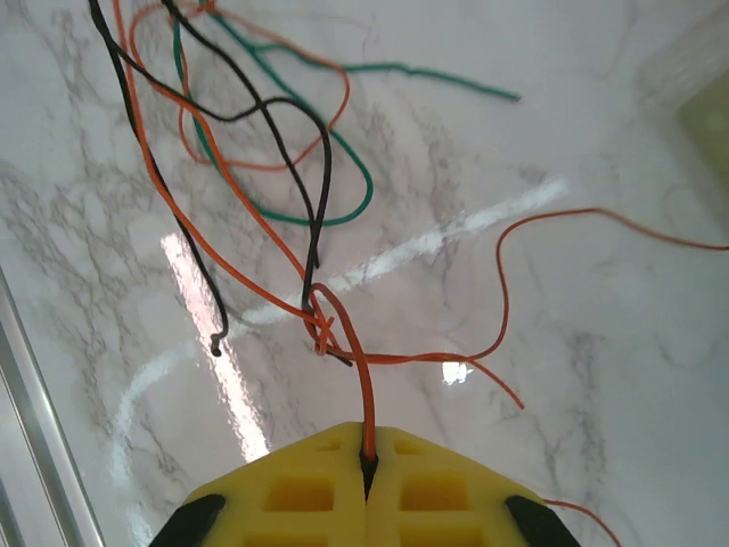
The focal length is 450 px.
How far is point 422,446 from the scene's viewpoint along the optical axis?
7.9cm

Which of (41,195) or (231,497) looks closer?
(231,497)

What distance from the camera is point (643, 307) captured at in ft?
0.709

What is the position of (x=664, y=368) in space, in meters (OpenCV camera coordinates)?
(0.144, 0.044, 0.214)

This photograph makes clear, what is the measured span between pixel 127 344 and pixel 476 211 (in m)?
0.191

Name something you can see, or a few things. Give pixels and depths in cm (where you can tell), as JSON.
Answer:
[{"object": "orange cable", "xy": [367, 389]}, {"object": "small knot", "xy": [322, 328], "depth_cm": 22.5}]

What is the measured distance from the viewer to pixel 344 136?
9.02 inches

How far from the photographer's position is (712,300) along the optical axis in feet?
0.703

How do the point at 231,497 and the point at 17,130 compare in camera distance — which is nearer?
the point at 231,497

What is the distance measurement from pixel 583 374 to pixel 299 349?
140 mm

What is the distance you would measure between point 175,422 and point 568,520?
19.9 cm

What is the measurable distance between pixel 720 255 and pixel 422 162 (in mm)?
151

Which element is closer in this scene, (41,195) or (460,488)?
(460,488)

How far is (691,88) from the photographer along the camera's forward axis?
8.64 inches

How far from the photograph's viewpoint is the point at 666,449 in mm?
212

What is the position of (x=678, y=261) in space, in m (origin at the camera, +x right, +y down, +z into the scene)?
(0.152, -0.007, 0.216)

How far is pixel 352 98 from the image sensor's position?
230 mm

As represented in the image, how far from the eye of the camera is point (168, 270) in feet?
0.760
